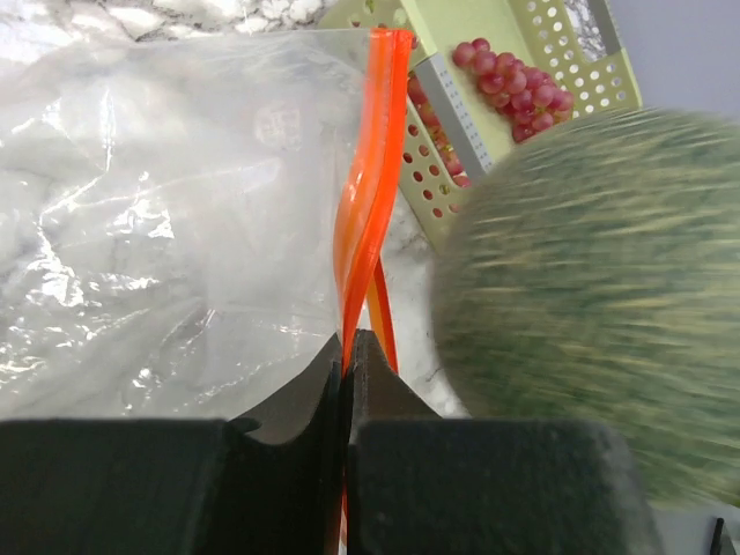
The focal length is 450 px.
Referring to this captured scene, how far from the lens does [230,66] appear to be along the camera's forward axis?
25.2 centimetres

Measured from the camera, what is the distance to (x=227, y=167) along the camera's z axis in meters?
0.244

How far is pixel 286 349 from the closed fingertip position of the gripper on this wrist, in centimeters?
11.2

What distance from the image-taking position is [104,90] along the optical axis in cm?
21.2

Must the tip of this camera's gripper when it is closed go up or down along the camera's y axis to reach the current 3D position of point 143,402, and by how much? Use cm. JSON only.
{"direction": "down", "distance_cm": 3.7}

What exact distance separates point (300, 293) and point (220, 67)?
0.132 m

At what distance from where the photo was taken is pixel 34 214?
189 millimetres

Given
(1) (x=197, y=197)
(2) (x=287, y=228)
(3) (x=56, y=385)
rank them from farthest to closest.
(2) (x=287, y=228) → (1) (x=197, y=197) → (3) (x=56, y=385)

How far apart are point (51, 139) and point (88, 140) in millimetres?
14

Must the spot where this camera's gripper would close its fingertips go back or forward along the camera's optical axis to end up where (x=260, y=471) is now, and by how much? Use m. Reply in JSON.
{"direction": "back", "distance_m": 0.107}

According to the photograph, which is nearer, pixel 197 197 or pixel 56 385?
pixel 56 385

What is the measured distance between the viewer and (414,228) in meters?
0.336

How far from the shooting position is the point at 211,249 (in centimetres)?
23.5

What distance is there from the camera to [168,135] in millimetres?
228

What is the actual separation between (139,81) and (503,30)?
1.195 ft

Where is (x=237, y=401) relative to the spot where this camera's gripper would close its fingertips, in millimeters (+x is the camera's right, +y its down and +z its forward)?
(-64, 43, 86)

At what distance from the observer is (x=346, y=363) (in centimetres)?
11.1

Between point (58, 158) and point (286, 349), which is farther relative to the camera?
point (286, 349)

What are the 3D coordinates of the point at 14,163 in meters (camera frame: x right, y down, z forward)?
(-0.150, -0.050, 0.186)

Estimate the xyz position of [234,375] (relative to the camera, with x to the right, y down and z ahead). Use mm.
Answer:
(-73, 48, 236)

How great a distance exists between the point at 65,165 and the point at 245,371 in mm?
127

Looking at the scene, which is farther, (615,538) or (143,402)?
(143,402)

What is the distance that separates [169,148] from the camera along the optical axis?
0.227 m

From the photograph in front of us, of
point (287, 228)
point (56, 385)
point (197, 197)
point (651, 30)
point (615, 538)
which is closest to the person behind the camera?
point (615, 538)

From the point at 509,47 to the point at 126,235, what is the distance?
1.331ft

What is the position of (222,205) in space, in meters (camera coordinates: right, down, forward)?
(-0.081, -0.042, 0.240)

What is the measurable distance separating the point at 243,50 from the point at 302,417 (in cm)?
24.9
